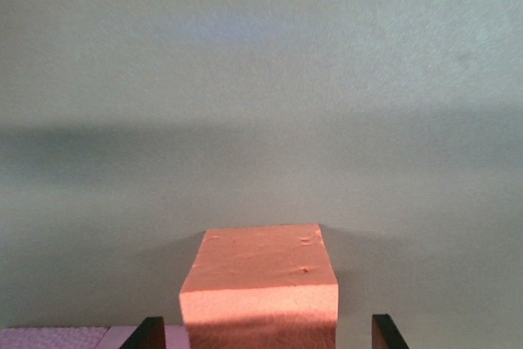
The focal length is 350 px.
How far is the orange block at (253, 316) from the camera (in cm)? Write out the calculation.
Real span ≈ 5.8 cm
Edges: (182, 316), (337, 316)
Apparent span = 337 - 182 = 155 px
Depth = focal length · real span / apparent span = 350 · 5.8 / 155 = 13.1 cm
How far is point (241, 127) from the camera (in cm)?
17.4
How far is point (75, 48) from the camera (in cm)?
16.3
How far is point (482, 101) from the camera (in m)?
0.174
